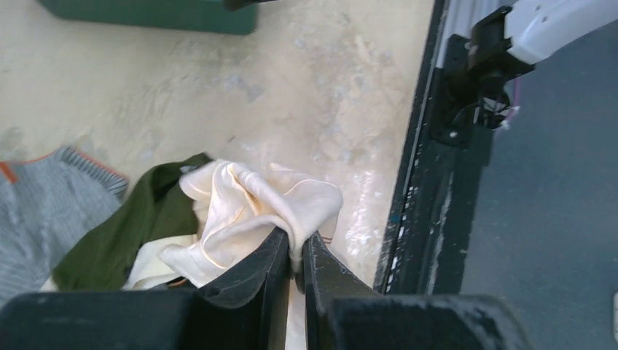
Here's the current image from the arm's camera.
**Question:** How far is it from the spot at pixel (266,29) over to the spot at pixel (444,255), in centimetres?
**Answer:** 44.3 centimetres.

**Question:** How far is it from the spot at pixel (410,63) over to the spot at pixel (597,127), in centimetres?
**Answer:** 37.1 centimetres.

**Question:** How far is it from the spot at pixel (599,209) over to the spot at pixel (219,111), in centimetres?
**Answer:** 65.0 centimetres.

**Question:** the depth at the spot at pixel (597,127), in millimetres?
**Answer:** 568 millimetres.

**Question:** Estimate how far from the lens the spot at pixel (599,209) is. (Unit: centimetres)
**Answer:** 53.5 centimetres.

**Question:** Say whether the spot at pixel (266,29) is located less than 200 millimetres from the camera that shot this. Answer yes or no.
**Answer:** No.

